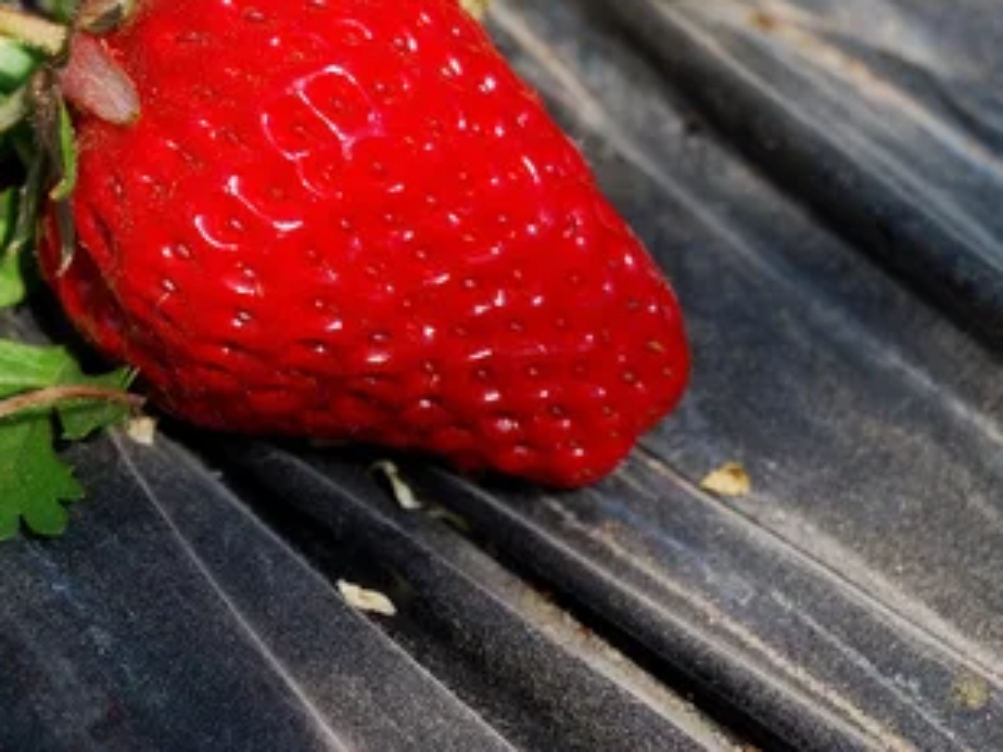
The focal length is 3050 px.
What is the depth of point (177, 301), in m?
0.22
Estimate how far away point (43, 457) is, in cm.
22.3
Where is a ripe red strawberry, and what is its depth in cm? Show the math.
Position in the image: (356, 216)
Edge pixels: (102, 34), (643, 431)
Span in the image = √((643 - 102)² + (431 - 34)²) = 671 px
Physical span ≈ 4.8 cm
Depth = focal length × physical span / span in the image = 3050 × 4.8 / 671 = 21.8 cm
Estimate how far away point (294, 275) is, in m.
0.21
